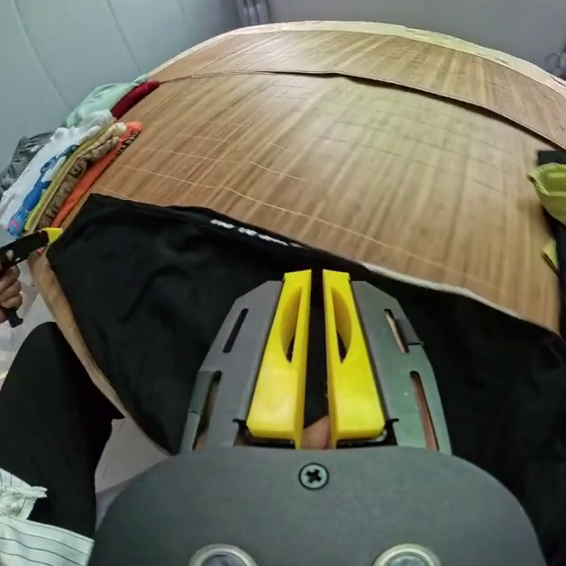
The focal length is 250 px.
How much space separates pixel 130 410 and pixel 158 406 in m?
0.050

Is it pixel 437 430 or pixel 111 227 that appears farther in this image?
pixel 111 227

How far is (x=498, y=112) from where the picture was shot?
343mm

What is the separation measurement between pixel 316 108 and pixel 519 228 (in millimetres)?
424

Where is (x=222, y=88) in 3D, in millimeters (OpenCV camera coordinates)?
(-188, -536, 578)

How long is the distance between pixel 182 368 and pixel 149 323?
0.074 meters

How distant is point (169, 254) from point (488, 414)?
389mm

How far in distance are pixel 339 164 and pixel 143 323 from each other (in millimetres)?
340

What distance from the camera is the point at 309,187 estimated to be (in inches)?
13.22

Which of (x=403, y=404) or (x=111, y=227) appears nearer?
(x=403, y=404)

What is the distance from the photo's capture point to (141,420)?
0.746 feet

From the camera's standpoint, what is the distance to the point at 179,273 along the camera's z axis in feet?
0.957

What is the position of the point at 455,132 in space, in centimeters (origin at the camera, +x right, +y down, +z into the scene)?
(30.5, -28.2, 34.0)

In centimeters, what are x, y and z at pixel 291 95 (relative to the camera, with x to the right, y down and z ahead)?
(0.5, -41.7, 47.6)

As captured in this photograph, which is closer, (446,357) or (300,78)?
(446,357)

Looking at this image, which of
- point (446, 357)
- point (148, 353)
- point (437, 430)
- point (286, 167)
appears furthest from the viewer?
point (286, 167)

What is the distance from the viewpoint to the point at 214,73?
670 millimetres

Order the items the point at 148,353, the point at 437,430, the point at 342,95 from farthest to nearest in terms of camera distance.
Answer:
the point at 342,95 > the point at 148,353 > the point at 437,430

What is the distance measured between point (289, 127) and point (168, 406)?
466 mm

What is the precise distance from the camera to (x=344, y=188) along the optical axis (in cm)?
32.2

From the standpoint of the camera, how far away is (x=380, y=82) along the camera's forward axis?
1.491 ft

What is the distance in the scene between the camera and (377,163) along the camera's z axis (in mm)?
334

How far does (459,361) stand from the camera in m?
0.183
